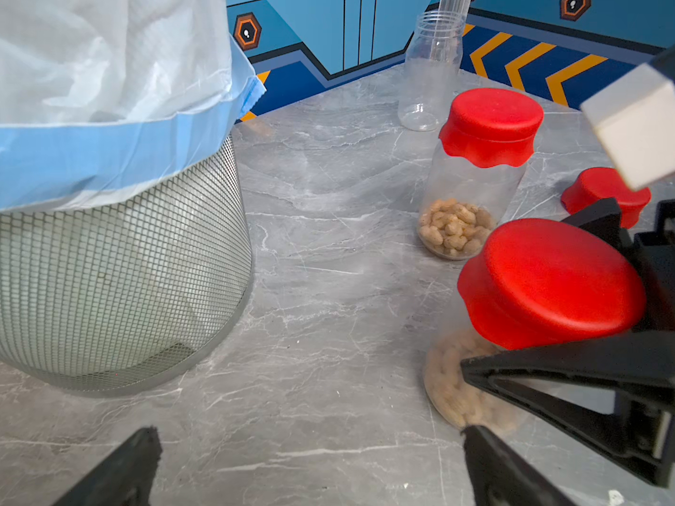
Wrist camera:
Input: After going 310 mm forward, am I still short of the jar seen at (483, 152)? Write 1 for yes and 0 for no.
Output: 0
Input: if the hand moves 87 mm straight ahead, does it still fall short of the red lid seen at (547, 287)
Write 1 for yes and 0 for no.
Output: 0
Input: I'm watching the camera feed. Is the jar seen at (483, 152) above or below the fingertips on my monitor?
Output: In the photo, the jar seen at (483, 152) is above the fingertips.
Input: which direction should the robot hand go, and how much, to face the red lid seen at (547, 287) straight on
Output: Before approaching the red lid seen at (547, 287), the arm must first move 104 mm right and 15 mm up.
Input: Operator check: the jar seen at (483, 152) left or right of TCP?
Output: The jar seen at (483, 152) is positioned to the gripper's right.
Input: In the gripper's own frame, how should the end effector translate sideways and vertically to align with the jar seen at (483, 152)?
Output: Aligning the claw with the jar seen at (483, 152) in the end effector's frame takes 129 mm right and 49 mm up.
